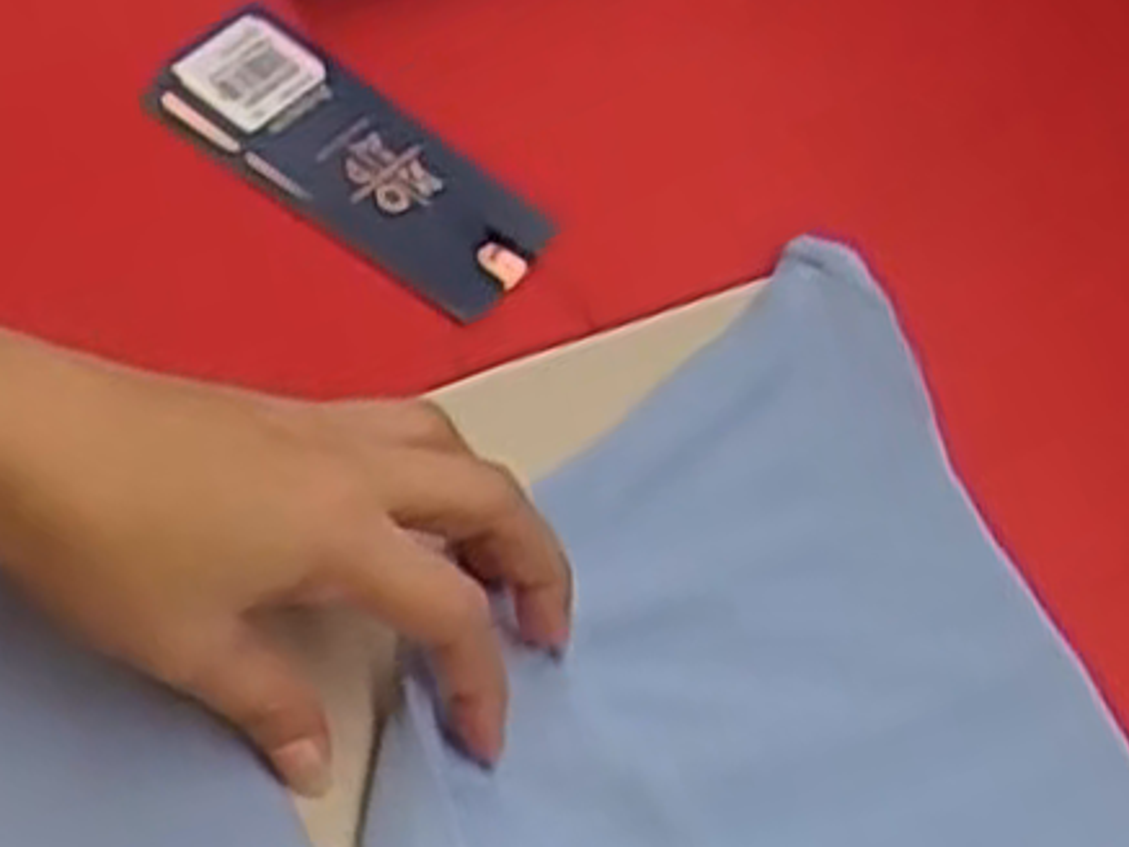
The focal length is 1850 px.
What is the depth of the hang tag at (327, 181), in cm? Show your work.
Endpoints: (184, 49), (520, 284)
Real size: about 11.7 cm
Apparent size = sqrt((520 - 184)^2 + (284 - 49)^2) = 410 px
Distance = focal length * real size / apparent size = 1850 * 11.7 / 410 = 52.8 cm
